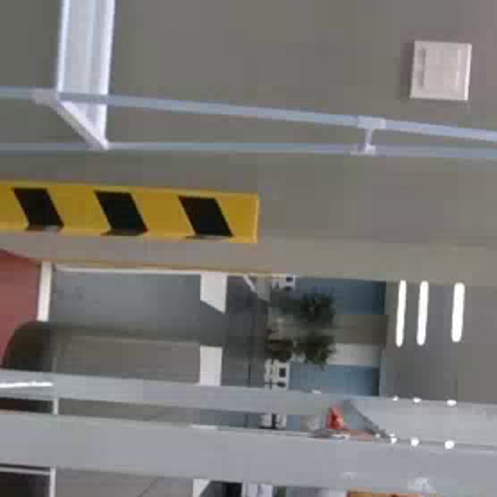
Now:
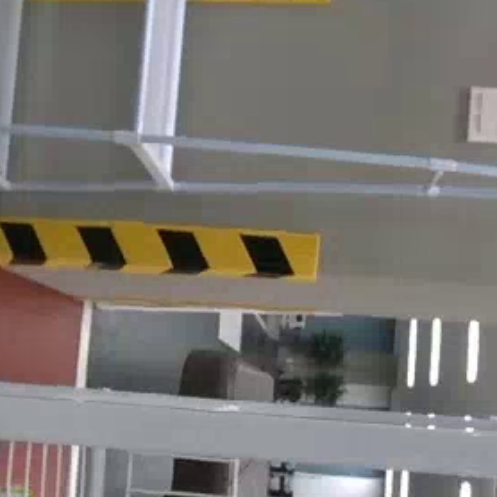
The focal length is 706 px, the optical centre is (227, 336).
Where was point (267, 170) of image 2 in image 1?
[212, 128]
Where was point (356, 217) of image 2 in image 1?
[305, 175]
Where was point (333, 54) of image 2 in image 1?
[278, 5]
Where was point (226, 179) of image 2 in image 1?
[170, 138]
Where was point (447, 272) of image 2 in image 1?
[397, 230]
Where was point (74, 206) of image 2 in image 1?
[13, 168]
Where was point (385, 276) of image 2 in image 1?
[334, 235]
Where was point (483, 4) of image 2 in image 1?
out of view
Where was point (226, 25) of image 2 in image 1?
out of view
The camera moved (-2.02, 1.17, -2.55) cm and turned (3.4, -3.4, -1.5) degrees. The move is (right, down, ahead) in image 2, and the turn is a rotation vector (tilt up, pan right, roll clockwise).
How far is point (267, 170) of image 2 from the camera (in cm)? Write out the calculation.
Same point in image 1: (212, 128)
Lens distortion: small
With the camera's turn undone = (212, 128) rotated by (-3.4, 3.4, 1.5) degrees = (259, 173)
Parallax in x = 259 − 267 = -8 px, too small to triangulate
Depth ≈ 158.0 cm
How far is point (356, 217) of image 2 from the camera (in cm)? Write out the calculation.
Same point in image 1: (305, 175)
Lens distortion: small
With the camera's turn undone = (305, 175) rotated by (-3.4, 3.4, 1.5) degrees = (350, 220)
Parallax in x = 350 − 356 = -6 px, too small to triangulate
Depth ≈ 157.1 cm
